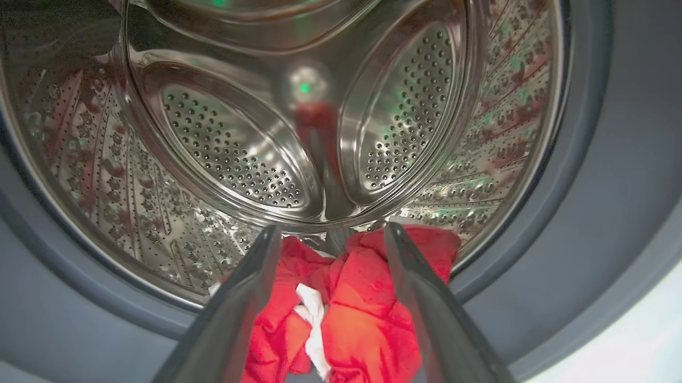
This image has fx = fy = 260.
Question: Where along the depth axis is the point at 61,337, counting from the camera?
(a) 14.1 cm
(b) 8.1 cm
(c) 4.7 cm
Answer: a

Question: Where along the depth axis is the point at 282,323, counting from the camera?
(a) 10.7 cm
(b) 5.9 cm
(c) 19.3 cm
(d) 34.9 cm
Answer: c

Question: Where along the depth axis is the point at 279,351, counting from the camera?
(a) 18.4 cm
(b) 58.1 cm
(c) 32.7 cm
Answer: a

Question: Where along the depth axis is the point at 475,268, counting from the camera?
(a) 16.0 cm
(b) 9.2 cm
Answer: a

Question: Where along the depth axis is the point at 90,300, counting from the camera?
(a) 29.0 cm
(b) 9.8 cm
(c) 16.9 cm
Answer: c

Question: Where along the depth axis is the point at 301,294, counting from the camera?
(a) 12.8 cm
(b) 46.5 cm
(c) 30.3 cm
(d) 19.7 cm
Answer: d

